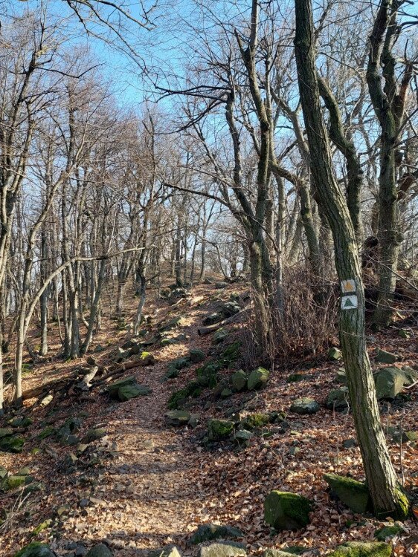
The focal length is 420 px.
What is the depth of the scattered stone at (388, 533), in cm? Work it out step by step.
Edge pixels: (374, 537), (402, 526)
Physical size: about 24.0 cm
Size in pixels = sqrt((402 - 374)^2 + (537 - 526)^2) = 30 px
Distance from the camera = focal length * physical size / size in pixels = 420 * 24.0 / 30 = 336.0 cm
